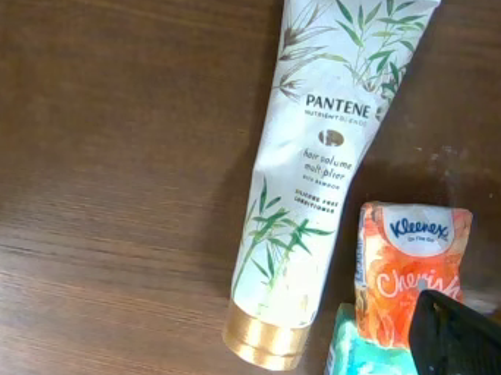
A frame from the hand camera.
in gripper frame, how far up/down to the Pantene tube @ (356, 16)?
Up 29 mm.
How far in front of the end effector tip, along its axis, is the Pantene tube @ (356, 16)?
Approximately 169 mm.
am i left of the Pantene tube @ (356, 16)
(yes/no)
Yes
